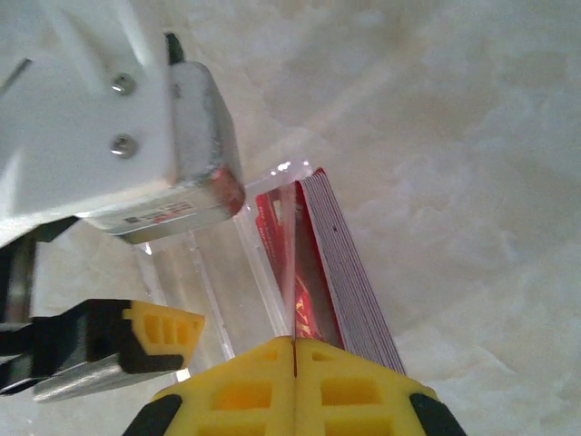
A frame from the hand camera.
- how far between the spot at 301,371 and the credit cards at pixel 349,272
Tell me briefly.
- Around 6.2 cm.
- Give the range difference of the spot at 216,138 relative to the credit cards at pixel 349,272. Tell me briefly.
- Something like -4.4 cm.
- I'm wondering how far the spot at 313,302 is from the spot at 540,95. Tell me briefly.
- About 18.7 cm apart.
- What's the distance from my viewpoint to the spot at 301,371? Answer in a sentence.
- I'd say 7.2 cm.
